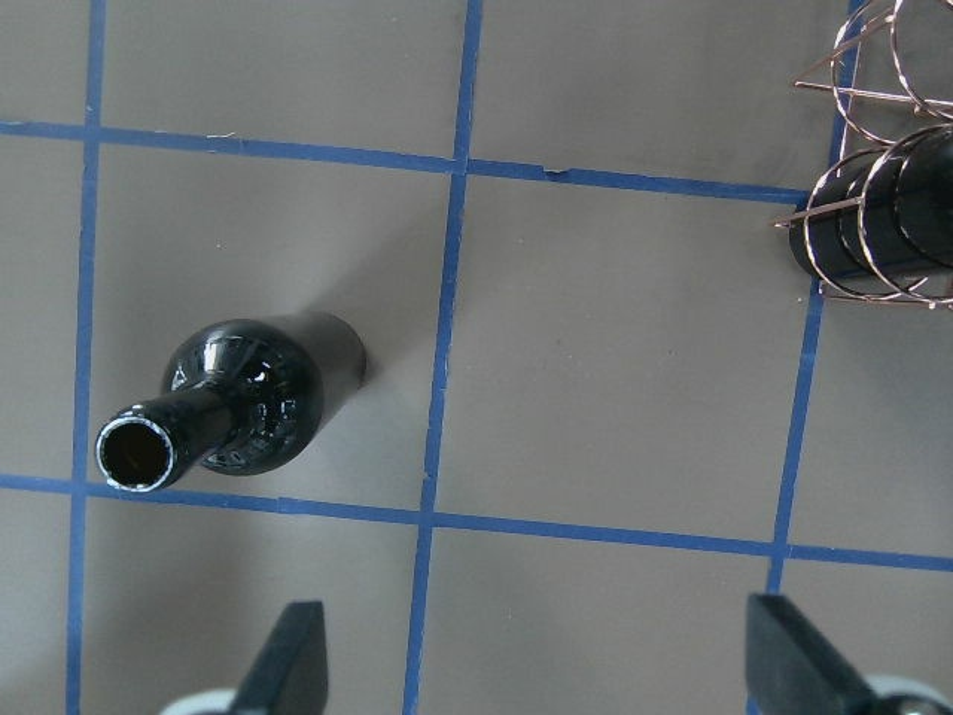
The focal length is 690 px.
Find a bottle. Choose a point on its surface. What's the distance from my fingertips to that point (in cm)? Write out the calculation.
Where the fingertips would meet: pixel (531, 612), depth ~ 16.0 cm
Bottle: pixel (249, 386), depth ~ 28.8 cm
Ahead = object depth - fingertip depth = 28.8 - 16.0 = 12.8 cm
Right of the fingertips ~ -11.0 cm
Down from the fingertips ~ -4.6 cm
Straight-line distance = sqrt(ahead**2 + right**2 + down**2) = sqrt(12.8**2 + (-11.0)**2 + (-4.6)**2) = 17.5 cm
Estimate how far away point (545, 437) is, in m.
0.470
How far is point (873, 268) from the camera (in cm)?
34.9
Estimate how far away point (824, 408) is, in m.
0.468
